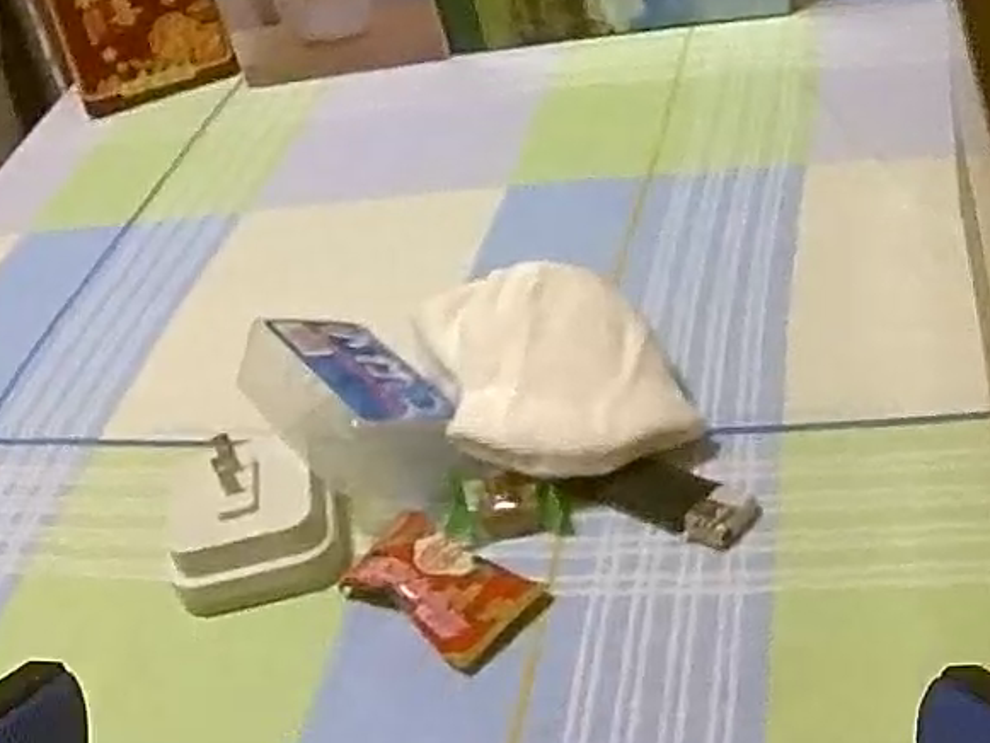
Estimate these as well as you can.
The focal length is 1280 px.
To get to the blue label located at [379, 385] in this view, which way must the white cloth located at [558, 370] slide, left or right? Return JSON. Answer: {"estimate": "left"}
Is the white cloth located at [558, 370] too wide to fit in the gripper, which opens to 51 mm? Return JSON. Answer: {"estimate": true}
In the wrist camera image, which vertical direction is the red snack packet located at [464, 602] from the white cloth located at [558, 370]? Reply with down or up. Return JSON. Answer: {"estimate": "down"}
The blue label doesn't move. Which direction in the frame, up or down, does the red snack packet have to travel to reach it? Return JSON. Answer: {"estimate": "up"}
